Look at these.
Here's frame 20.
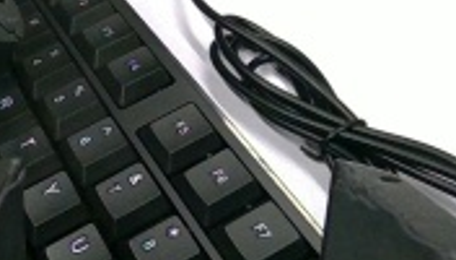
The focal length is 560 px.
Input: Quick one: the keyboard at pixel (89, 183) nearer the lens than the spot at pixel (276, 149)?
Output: Yes
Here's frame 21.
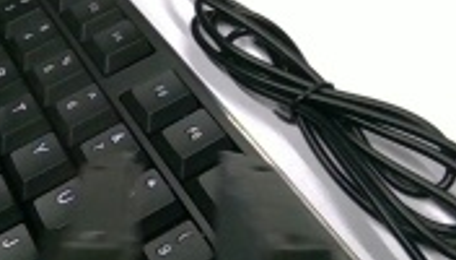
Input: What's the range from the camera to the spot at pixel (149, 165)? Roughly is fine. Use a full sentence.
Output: The camera's distance to the spot at pixel (149, 165) comes out to 16 cm.
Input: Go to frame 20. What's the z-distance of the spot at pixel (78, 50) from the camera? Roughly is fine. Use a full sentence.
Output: The camera's distance to the spot at pixel (78, 50) comes out to 18 cm.
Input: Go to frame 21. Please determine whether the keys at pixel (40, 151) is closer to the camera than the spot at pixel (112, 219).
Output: No
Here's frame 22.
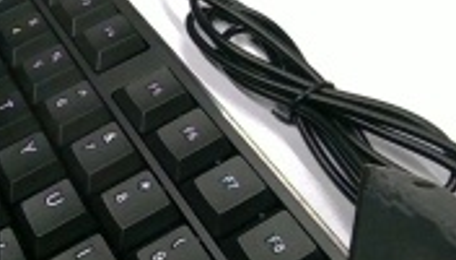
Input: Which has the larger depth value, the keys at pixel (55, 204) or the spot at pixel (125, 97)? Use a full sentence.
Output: As for the keys at pixel (55, 204) and the spot at pixel (125, 97), the farther away is the spot at pixel (125, 97).
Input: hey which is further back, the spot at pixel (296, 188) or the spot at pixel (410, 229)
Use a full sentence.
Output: Comparing the spot at pixel (410, 229) and the spot at pixel (296, 188), the more distant object is the spot at pixel (296, 188).
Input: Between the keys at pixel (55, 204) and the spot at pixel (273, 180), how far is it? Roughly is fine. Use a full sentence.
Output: As the crow flies, the spot at pixel (273, 180) to the keys at pixel (55, 204) is 6 cm.
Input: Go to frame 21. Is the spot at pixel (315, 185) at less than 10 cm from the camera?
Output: No
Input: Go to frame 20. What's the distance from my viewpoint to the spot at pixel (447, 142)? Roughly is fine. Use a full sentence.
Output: The spot at pixel (447, 142) has a depth from the camera of 18 cm.
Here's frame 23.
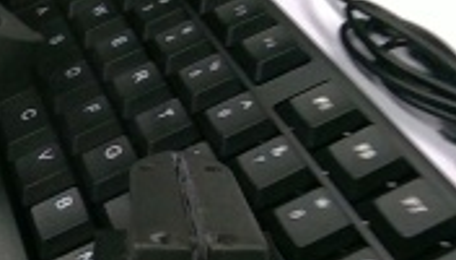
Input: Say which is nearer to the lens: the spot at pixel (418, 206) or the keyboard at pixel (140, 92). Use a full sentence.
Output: Between the spot at pixel (418, 206) and the keyboard at pixel (140, 92), the lens is nearest to the spot at pixel (418, 206).
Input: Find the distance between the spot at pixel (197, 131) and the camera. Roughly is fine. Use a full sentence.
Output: The spot at pixel (197, 131) has a depth from the camera of 17 cm.
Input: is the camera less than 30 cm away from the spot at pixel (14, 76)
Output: Yes
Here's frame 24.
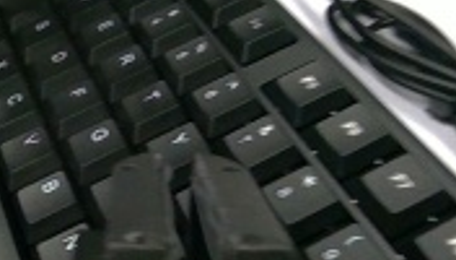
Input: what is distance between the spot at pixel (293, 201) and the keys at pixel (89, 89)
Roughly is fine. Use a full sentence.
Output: distance from the spot at pixel (293, 201) to the keys at pixel (89, 89) is roughly 7 cm
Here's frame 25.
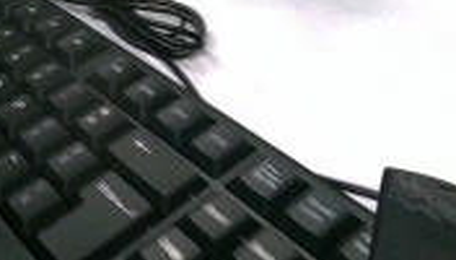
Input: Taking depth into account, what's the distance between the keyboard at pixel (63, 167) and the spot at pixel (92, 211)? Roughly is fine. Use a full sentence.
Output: From the keyboard at pixel (63, 167) to the spot at pixel (92, 211) it is 2 cm.
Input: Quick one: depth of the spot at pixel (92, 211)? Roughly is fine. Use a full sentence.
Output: From the lens, the spot at pixel (92, 211) is about 17 cm away.
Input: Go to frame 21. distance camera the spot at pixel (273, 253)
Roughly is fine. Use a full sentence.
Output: The camera is separated from the spot at pixel (273, 253) by 8 cm.
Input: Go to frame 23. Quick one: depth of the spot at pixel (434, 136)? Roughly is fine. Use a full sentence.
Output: The z-distance from the camera to the spot at pixel (434, 136) is 18 cm.
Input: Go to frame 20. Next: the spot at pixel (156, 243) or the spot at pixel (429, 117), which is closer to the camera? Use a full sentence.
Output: Depth-wise, of the spot at pixel (156, 243) and the spot at pixel (429, 117), the nearer is the spot at pixel (156, 243).
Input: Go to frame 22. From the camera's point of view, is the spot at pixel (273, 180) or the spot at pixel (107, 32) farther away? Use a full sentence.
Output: Looking at the spot at pixel (107, 32) and the spot at pixel (273, 180), the one further back is the spot at pixel (107, 32).
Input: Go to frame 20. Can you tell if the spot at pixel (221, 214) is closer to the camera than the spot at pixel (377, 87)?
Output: Yes
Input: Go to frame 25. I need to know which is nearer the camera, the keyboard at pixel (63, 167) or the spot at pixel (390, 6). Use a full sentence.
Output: Between the keyboard at pixel (63, 167) and the spot at pixel (390, 6), the one that comes first in depth is the keyboard at pixel (63, 167).
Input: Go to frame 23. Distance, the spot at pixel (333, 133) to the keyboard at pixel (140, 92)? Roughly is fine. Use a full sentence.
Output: From the spot at pixel (333, 133) to the keyboard at pixel (140, 92) it is 6 cm.
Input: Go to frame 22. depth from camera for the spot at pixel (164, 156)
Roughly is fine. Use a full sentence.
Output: In camera coordinates, the spot at pixel (164, 156) has a depth of 15 cm.
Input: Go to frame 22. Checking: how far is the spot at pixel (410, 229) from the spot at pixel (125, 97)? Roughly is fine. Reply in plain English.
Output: Straight-line distance, the spot at pixel (410, 229) to the spot at pixel (125, 97): 10 cm.
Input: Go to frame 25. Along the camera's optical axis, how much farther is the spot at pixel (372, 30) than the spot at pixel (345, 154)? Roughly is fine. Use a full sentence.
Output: Taking the spot at pixel (345, 154) as the reference, the spot at pixel (372, 30) is farther away by 6 cm.
